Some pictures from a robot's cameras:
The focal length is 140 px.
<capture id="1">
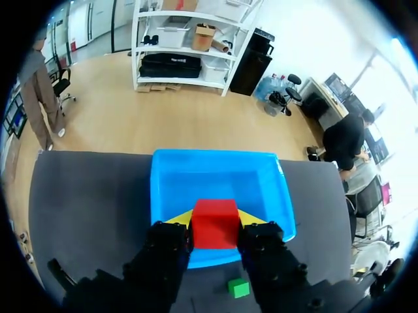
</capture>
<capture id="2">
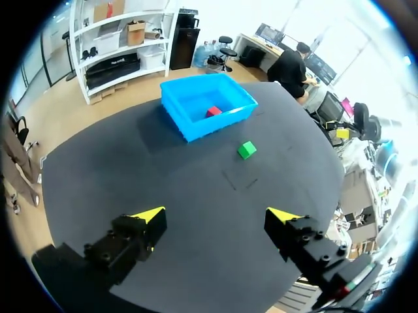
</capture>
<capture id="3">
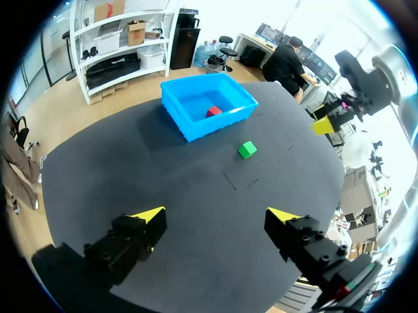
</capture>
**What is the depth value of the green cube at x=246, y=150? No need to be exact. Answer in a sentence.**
From the lens, the green cube at x=246, y=150 is about 32 cm away.

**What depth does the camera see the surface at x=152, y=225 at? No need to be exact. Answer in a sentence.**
From where the picture was taken, the surface at x=152, y=225 is about 8 cm away.

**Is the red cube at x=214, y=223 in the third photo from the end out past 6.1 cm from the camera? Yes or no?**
Yes.

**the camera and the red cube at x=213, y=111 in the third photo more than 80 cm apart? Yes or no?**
No.

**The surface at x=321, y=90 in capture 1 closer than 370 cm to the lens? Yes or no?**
Yes.

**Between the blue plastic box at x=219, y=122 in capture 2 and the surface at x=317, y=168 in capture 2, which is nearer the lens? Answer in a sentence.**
Between the surface at x=317, y=168 in capture 2 and the blue plastic box at x=219, y=122 in capture 2, the one that comes first in depth is the blue plastic box at x=219, y=122 in capture 2.

